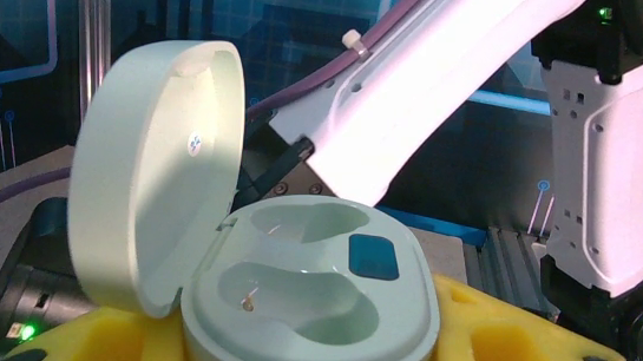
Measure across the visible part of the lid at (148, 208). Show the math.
Actual size ~ 4.5 cm
Endpoints: (131, 310), (176, 42)
Apparent size = sqrt((176 - 131)**2 + (310 - 42)**2) = 272 px
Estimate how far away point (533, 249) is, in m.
0.68
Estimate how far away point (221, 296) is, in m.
0.08
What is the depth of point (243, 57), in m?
0.78
